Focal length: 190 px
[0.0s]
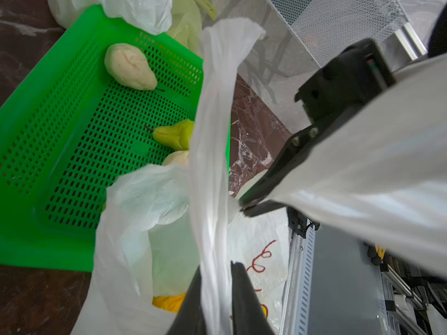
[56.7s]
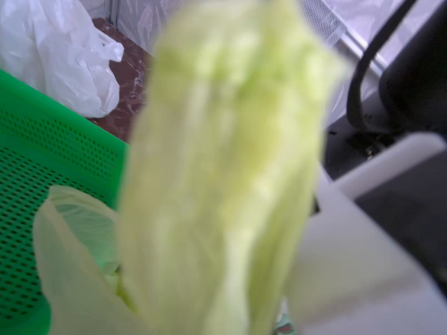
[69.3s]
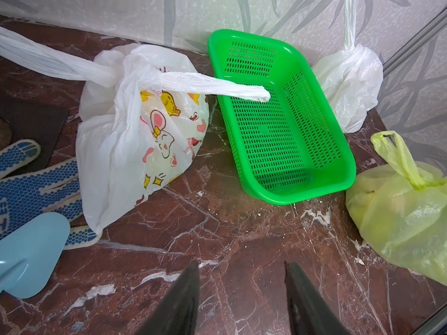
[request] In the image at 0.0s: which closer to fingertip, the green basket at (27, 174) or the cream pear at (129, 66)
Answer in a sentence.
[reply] The green basket — that one's closer.
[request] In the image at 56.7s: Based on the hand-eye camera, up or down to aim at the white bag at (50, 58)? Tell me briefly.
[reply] Looks like up.
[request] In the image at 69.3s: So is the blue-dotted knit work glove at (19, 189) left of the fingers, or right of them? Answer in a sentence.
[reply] It's left for the blue-dotted knit work glove at (19, 189).
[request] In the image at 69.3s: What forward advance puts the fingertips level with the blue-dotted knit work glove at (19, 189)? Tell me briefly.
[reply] 14.8 cm in the pointing direction.
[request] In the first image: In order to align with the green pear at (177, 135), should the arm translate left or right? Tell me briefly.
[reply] Looks like left.
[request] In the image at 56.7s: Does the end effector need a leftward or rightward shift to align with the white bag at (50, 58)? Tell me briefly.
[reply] Left, as far as I can tell.
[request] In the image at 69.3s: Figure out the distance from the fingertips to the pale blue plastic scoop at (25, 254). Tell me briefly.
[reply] Approximately 29.9 cm.
